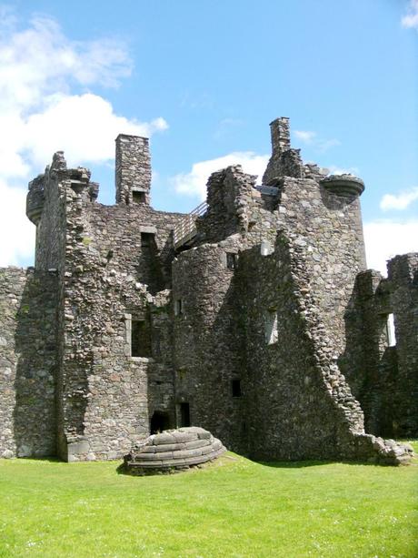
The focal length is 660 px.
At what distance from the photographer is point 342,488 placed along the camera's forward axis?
45.8 feet

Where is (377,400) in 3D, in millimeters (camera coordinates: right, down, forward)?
(6577, 4751, 25750)

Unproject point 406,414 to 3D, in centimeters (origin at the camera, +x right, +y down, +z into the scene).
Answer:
(734, 503, 2452)

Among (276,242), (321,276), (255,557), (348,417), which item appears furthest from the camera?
(321,276)

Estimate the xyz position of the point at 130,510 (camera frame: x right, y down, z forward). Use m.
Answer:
(-1.51, 4.44, 12.70)

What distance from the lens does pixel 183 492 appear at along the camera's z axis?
14.6m

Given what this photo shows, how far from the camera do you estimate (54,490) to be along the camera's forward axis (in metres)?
15.7

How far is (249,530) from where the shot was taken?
1116 cm

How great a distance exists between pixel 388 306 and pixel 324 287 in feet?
8.79

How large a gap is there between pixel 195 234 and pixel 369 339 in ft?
27.6

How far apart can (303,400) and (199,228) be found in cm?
951

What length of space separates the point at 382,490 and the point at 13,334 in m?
15.5

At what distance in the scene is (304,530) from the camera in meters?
11.0

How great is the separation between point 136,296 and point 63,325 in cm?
316

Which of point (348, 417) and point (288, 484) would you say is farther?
point (348, 417)

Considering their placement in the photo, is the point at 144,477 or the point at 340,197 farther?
the point at 340,197

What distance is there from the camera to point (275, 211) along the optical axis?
2720 centimetres

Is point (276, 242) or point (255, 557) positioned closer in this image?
point (255, 557)

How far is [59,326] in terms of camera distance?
24562 mm

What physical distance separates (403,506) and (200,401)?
1218 cm

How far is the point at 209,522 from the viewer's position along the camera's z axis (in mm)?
11688

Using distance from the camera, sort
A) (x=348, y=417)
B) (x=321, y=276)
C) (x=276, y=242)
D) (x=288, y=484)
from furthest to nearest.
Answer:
1. (x=321, y=276)
2. (x=276, y=242)
3. (x=348, y=417)
4. (x=288, y=484)

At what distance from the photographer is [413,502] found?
12.1 metres
